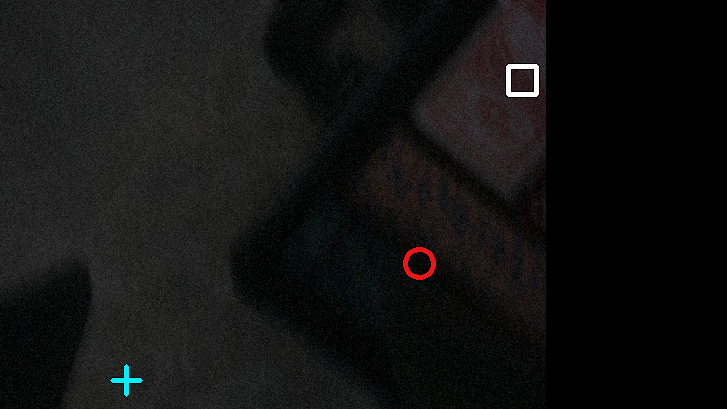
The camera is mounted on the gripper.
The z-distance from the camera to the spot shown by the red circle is 24.5 cm.
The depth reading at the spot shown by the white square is 24.2 cm.
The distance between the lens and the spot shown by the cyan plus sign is 26.8 cm.
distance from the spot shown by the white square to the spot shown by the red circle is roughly 10.1 cm
